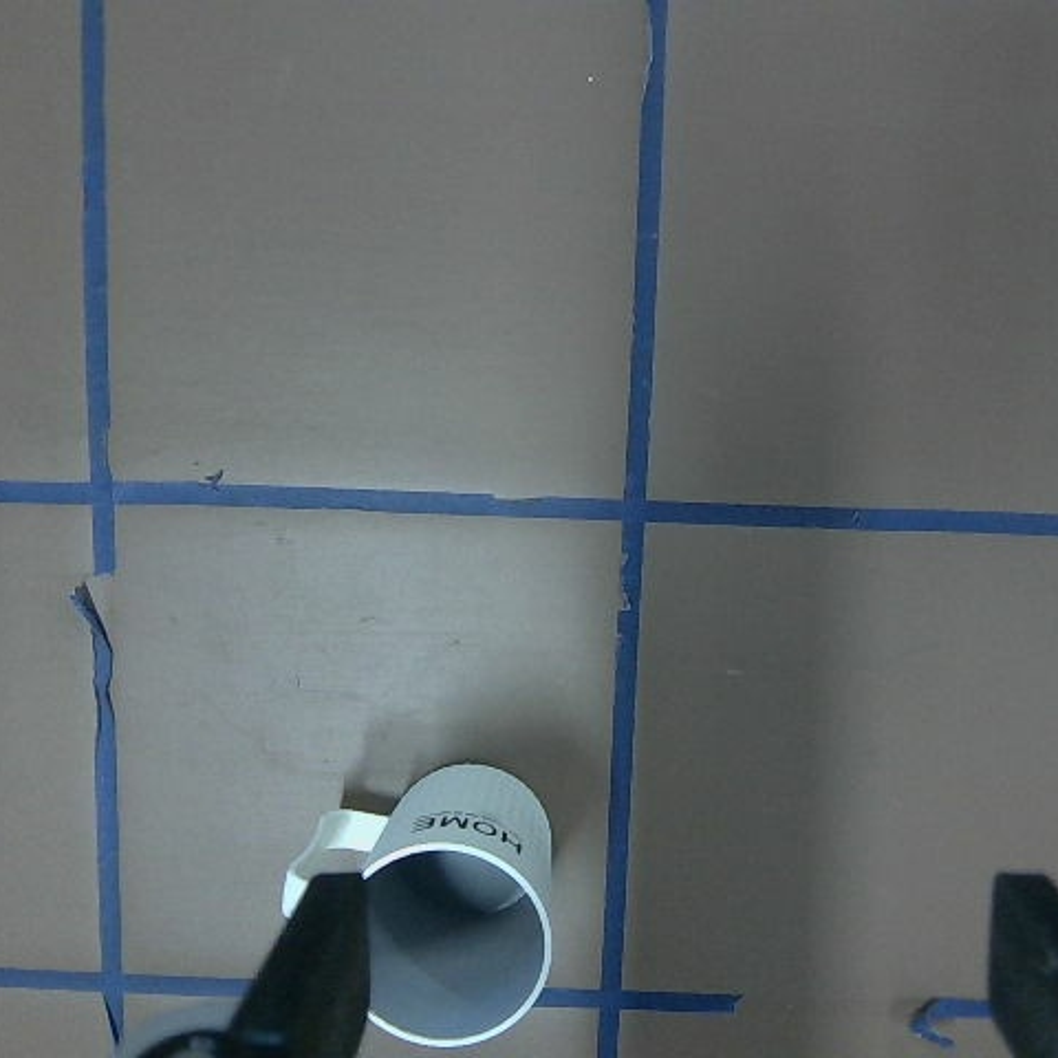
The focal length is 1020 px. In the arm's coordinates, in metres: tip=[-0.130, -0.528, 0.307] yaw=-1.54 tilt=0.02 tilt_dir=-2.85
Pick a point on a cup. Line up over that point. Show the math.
Cup: at (477, 964)
Where the gripper would land: (616, 574)
Gap right in the image ≈ -0.064 m
Gap up in the image ≈ -0.163 m
Image right, in the arm's axes = (cos(yaw), sin(yaw)) = (cos(-1.54), sin(-1.54)) = (0.031, -1.000)
Image up, in the arm's axes = (-sin(yaw), cos(yaw)) = (1.000, 0.031)
Move = gap right × image right + gap up × image up = -0.064 × (0.031, -1.000) + (-0.163) × (1.000, 0.031) = (-0.165, 0.059) m
Goal = tip + move = (-0.130, -0.528) + (-0.165, 0.059) = (-0.295, -0.469) m
Distance to move = √((-0.165)² + 0.059²) = 0.175 m
Lined up already (within 0.02 m)? 0.175 ≥ 0.02, so no
